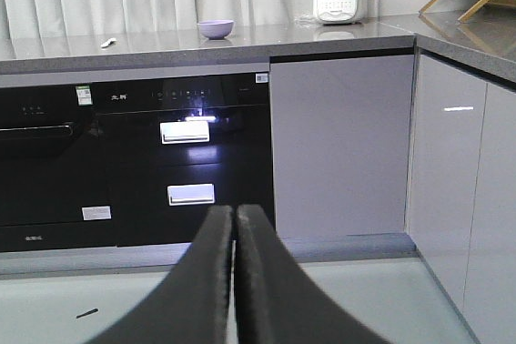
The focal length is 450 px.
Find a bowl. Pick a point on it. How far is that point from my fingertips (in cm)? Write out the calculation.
Where the fingertips would meet: at (236, 238), depth ≈ 12.0 cm
Bowl: at (215, 30), depth ≈ 161.7 cm
Ahead = object depth - fingertip depth = 161.7 - 12.0 = 149.7 cm
Right of the fingertips ≈ -7.3 cm
Down from the fingertips ≈ -37.1 cm
Straight-line distance = sqrt(ahead^2 + right^2 + down^2) = sqrt(149.7^2 + (-7.3)^2 + (-37.1)^2) = 154.4 cm
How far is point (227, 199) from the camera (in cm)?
157.0
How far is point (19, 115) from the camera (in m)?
1.462
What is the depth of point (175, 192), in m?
1.564
